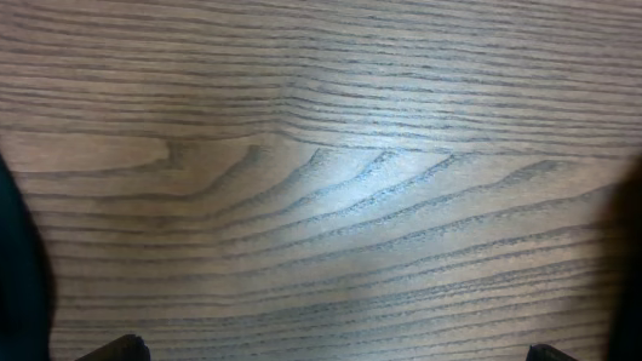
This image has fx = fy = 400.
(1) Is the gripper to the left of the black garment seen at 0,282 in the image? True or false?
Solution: false
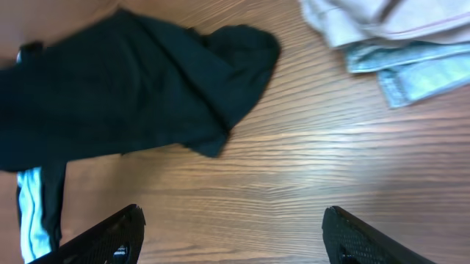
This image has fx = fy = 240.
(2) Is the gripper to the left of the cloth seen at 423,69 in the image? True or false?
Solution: true
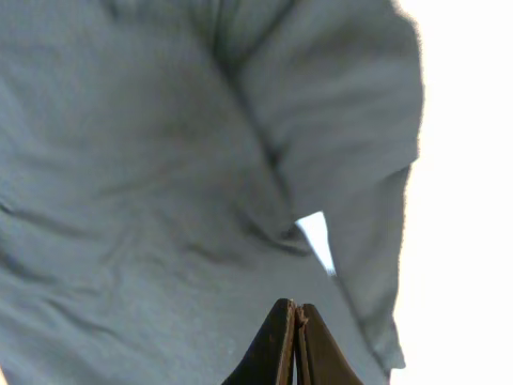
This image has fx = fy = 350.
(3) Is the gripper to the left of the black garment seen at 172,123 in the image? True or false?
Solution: false
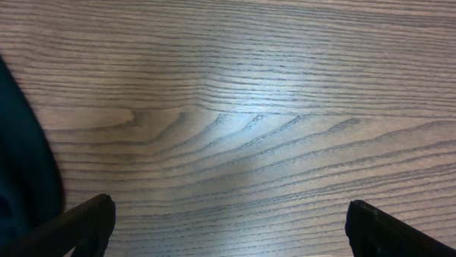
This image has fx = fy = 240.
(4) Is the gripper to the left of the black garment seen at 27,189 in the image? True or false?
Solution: false
